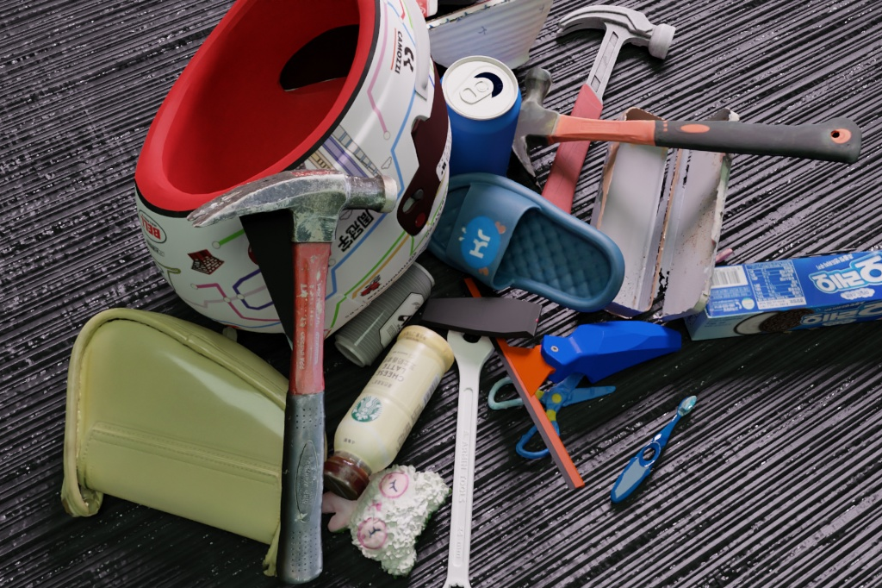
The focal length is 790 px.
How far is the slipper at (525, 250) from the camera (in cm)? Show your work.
Opposite edges: (445, 203), (616, 295)
Actual size parallel to the image plane ≈ 18.3 cm
Size in the image = √((616 - 445)² + (295 - 203)²) = 194 px
Distance from the camera = focal length × actual size / size in the image = 790 × 18.3 / 194 = 74.5 cm
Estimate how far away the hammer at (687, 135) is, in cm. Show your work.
Opposite edges: (522, 100), (858, 157)
Actual size parallel to the image plane ≈ 32.9 cm
Size in the image = √((858 - 522)² + (157 - 100)²) = 341 px
Distance from the camera = focal length × actual size / size in the image = 790 × 32.9 / 341 = 76.2 cm
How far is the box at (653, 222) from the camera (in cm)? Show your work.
Opposite edges: (667, 148), (667, 320)
Actual size parallel to the image plane ≈ 17.0 cm
Size in the image = 320 - 148 = 172 px
Distance from the camera = focal length × actual size / size in the image = 790 × 17.0 / 172 = 78.1 cm
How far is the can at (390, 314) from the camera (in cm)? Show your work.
Opposite edges: (345, 357), (429, 273)
Actual size parallel to the image plane ≈ 11.4 cm
Size in the image = √((429 - 345)² + (357 - 273)²) = 119 px
Distance from the camera = focal length × actual size / size in the image = 790 × 11.4 / 119 = 75.7 cm
